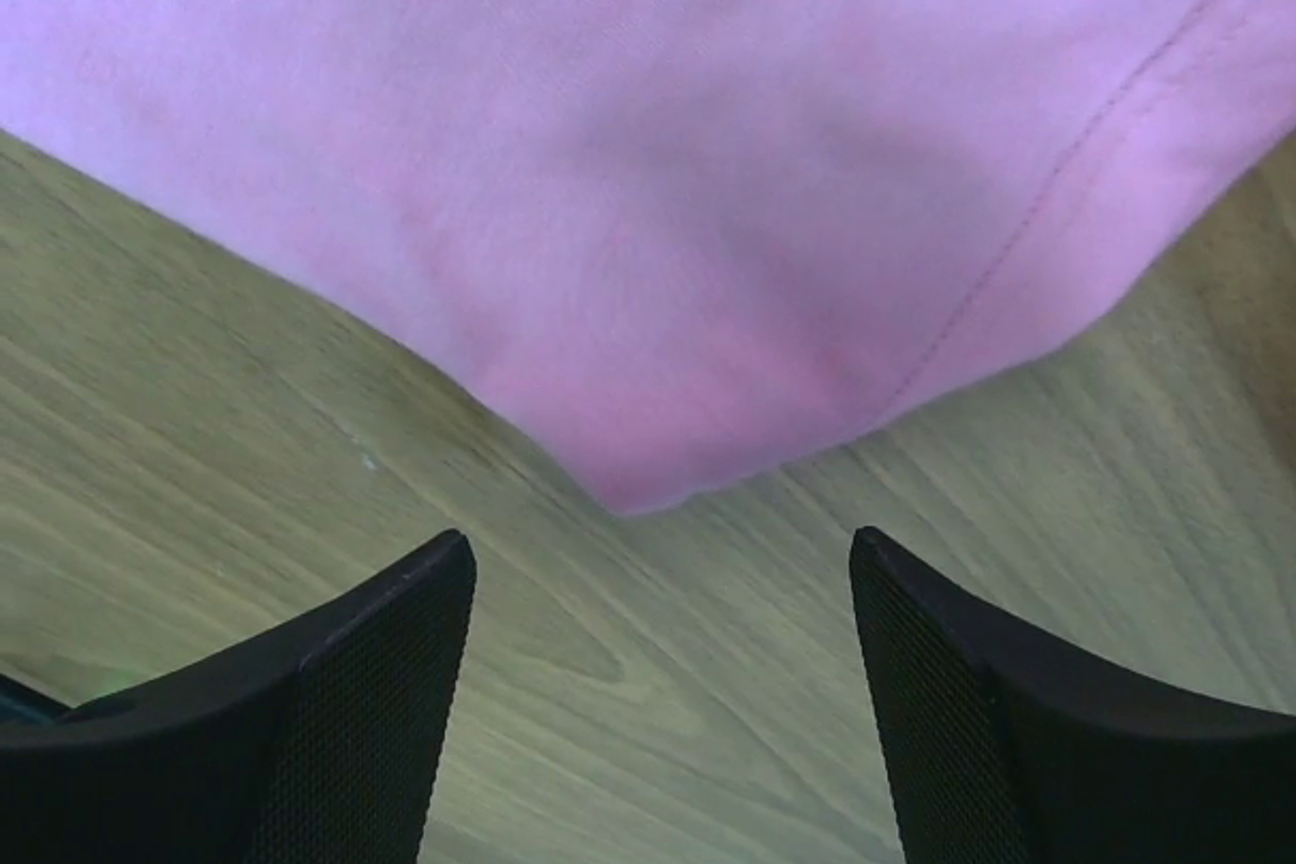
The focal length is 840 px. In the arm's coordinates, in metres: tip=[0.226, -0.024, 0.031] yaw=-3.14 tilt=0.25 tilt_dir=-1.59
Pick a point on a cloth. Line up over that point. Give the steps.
Cloth: pixel (711, 191)
Going straight down, the gripper lands at: (658, 474)
Offset right in the picture ≈ 0.010 m
Offset up in the picture ≈ 0.057 m
Picture right, in the arm's axes = (cos(yaw), sin(yaw)) = (cos(-3.14), sin(-3.14)) = (-1.000, -0.002)
Picture up, in the arm's axes = (-sin(yaw), cos(yaw)) = (0.002, -1.000)
Move = offset right × picture right + offset up × picture up = 0.010 × (-1.000, -0.002) + 0.057 × (0.002, -1.000) = (-0.010, -0.057) m
New position = tip + move = (0.226, -0.024) + (-0.010, -0.057) = (0.216, -0.081) m
Distance to move = √((-0.010)² + (-0.057)²) = 0.058 m
Lined up to begin with (within 0.02 m)? 0.058 ≥ 0.02, so no
